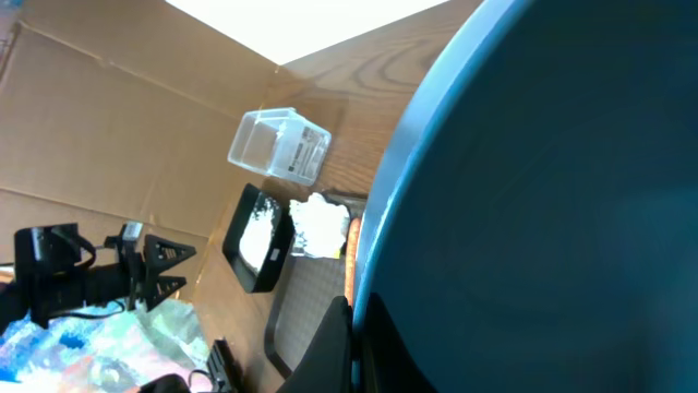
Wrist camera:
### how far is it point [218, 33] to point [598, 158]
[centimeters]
Best guess: 113.9 cm.

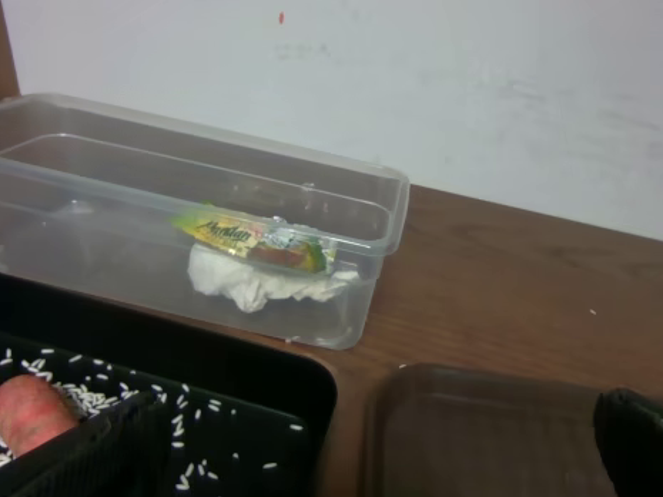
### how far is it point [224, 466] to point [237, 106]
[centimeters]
Best guess: 46.0 cm.

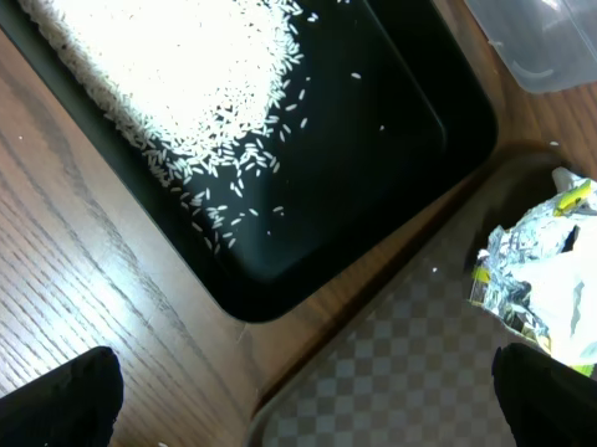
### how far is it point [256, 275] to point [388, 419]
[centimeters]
Best guess: 13.5 cm.

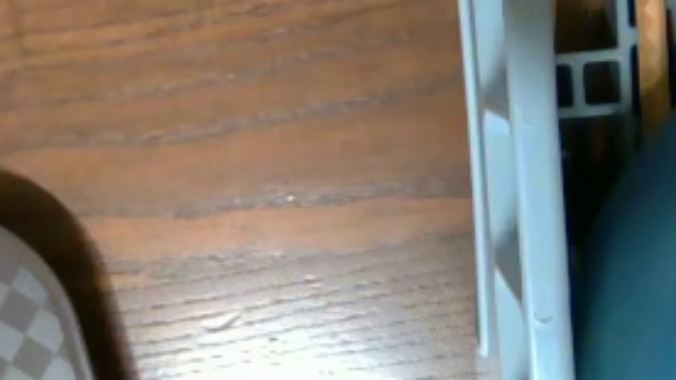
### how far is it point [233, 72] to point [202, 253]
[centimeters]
Best guess: 6.3 cm.

